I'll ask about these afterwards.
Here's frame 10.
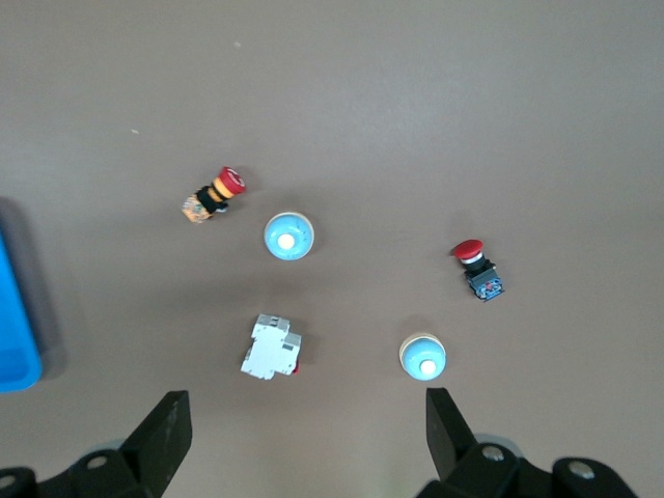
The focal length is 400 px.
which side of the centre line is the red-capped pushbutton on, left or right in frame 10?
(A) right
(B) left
B
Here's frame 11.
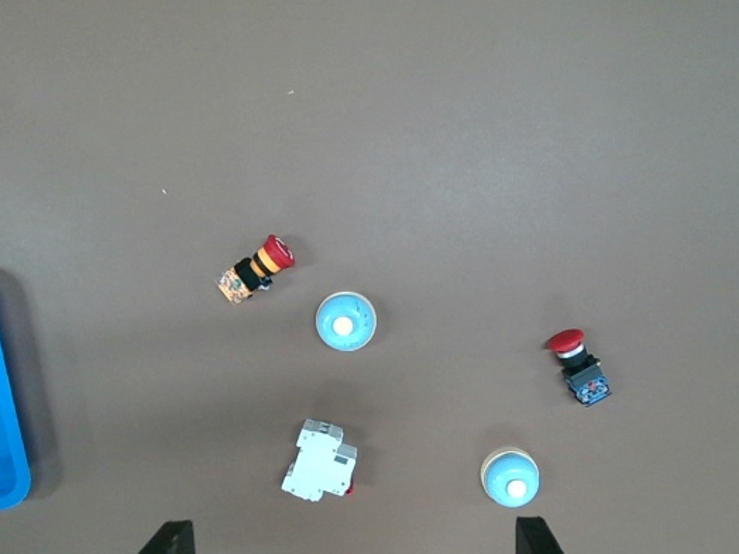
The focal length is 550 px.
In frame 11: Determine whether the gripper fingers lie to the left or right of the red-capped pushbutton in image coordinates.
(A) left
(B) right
A
